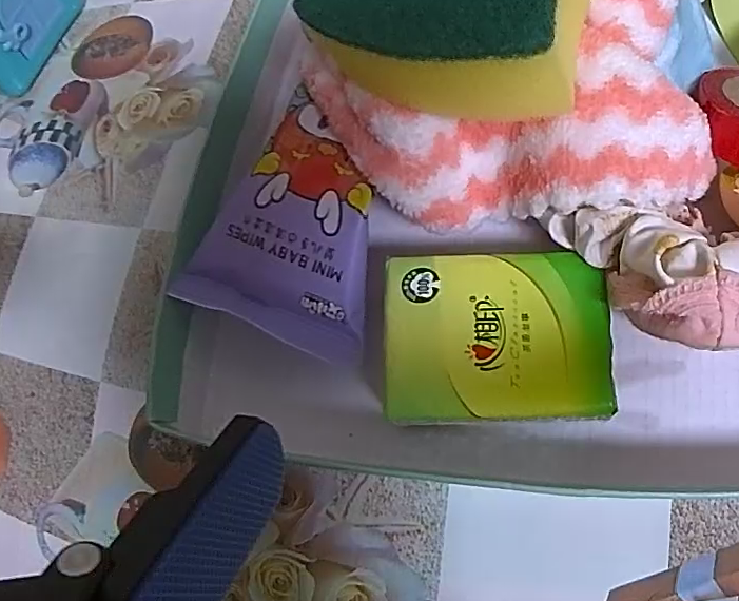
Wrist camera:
| farther from lens, pixel (630, 293) or pixel (560, 459) | Pixel (560, 459). |
| sensor-to-pixel (213, 99) distance | 10.3 in. |
| distance from pixel (630, 293) to pixel (560, 459) | 2.2 in. |
| Euclidean distance pixel (388, 72) to pixel (213, 99) | 5.3 in. |
| pixel (388, 72) distance from viewpoint | 6.0 in. |
